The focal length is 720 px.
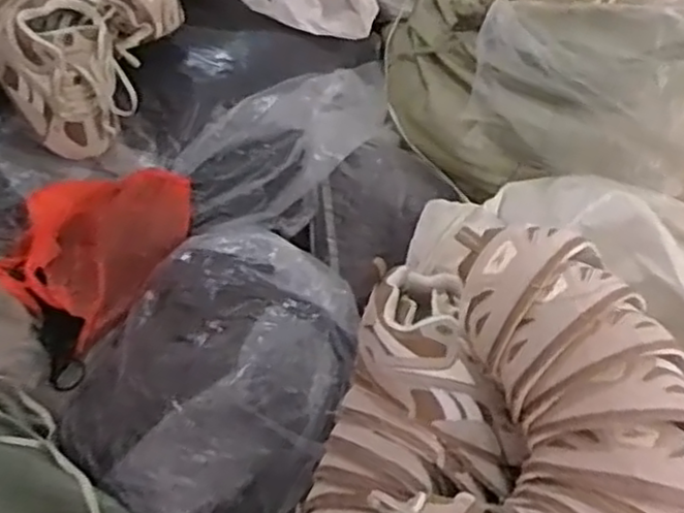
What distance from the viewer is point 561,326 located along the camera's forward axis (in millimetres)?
637

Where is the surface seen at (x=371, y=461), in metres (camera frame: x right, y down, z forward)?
(0.030, 0.201, 0.723)

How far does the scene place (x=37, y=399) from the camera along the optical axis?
891mm

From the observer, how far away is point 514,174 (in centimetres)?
109.6

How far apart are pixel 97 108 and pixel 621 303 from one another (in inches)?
29.87

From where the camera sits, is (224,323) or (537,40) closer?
(224,323)

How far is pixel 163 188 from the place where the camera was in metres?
1.065

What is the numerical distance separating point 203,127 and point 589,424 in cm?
71.8

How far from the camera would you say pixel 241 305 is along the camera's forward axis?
2.931ft

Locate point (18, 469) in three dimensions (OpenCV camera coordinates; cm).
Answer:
(-32.0, 21.0, 75.7)

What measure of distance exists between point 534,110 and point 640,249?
264 mm

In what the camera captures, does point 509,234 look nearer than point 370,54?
Yes

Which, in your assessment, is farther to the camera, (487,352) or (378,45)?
(378,45)

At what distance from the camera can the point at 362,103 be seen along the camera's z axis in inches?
45.28

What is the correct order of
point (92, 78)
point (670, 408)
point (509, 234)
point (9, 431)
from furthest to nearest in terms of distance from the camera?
point (92, 78), point (9, 431), point (509, 234), point (670, 408)

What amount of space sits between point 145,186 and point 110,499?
17.83 inches

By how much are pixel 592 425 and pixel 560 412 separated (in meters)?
0.030

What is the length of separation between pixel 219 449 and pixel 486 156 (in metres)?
0.588

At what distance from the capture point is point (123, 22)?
1.027m

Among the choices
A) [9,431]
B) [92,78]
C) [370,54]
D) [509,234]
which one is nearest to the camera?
[509,234]

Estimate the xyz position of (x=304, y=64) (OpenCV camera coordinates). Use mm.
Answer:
(-62, -319, 1171)

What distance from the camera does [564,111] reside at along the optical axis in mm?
1032

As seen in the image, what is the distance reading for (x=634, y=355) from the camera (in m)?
0.626
